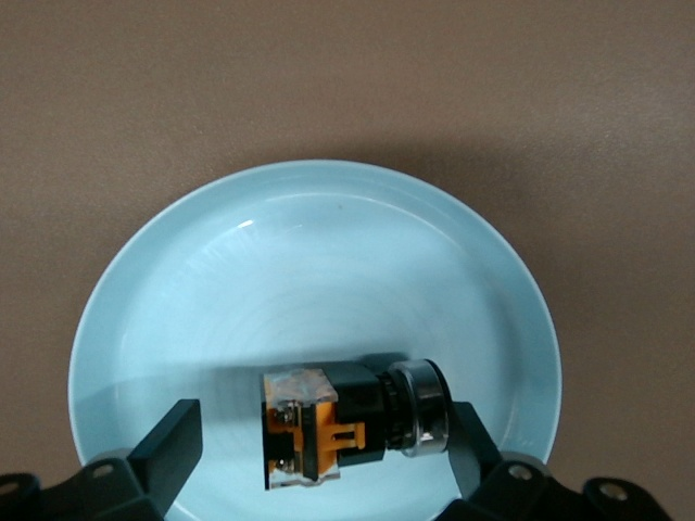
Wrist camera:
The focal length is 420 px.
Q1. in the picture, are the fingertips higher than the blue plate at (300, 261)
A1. No

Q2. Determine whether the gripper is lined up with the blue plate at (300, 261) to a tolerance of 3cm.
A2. No

